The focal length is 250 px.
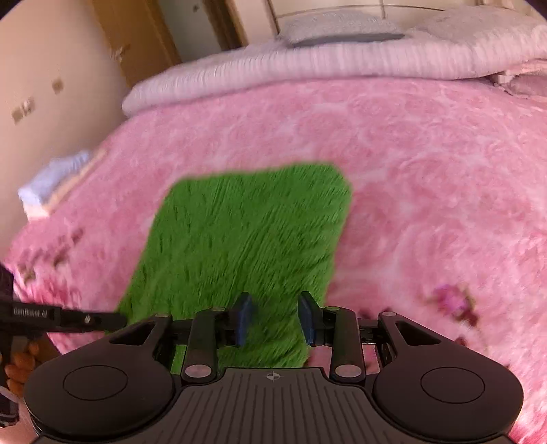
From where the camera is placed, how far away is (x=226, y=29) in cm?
250.9

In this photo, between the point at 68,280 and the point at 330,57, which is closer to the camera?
the point at 68,280

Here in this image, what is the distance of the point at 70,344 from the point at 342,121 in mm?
585

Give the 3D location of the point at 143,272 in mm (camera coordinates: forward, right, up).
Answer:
(237, -132, -37)

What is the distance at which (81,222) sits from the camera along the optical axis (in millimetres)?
450

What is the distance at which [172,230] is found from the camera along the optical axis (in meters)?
0.254

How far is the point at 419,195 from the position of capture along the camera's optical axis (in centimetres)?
26.6

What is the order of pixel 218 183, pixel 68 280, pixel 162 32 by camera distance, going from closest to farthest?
pixel 218 183 < pixel 68 280 < pixel 162 32

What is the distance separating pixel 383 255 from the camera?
8.79 inches

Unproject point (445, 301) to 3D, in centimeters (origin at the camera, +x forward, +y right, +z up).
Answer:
(17.3, 14.6, -5.5)

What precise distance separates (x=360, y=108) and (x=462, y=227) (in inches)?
14.44

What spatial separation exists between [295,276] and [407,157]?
0.888ft

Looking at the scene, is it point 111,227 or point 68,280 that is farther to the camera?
point 111,227

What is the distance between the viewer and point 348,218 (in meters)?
0.267

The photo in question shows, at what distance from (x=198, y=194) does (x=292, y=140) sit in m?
0.236

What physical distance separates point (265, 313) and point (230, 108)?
2.179ft

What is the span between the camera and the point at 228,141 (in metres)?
0.504

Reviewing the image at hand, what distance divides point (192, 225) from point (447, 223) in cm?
26.8

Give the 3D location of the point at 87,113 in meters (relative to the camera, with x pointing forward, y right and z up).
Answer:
(1.415, -1.429, 0.952)

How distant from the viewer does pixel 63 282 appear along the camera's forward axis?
1.053 feet

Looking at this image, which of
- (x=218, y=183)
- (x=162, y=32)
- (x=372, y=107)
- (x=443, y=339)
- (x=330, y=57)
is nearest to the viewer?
(x=443, y=339)

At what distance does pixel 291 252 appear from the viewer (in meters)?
0.198

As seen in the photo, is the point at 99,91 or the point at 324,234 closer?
the point at 324,234
